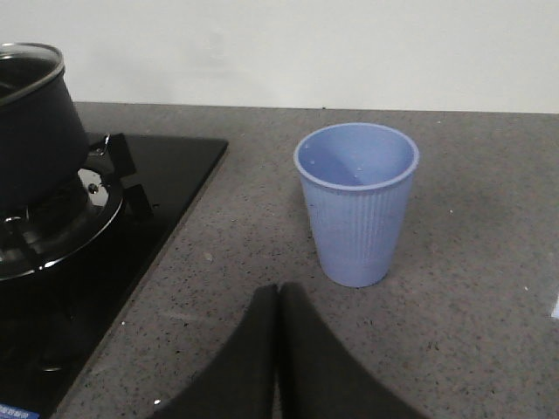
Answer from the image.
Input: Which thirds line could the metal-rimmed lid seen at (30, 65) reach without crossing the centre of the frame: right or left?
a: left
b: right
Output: a
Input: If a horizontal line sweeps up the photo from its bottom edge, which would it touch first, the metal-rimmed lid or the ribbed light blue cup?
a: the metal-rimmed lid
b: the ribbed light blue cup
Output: b
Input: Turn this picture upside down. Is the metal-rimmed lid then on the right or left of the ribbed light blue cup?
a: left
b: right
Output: b
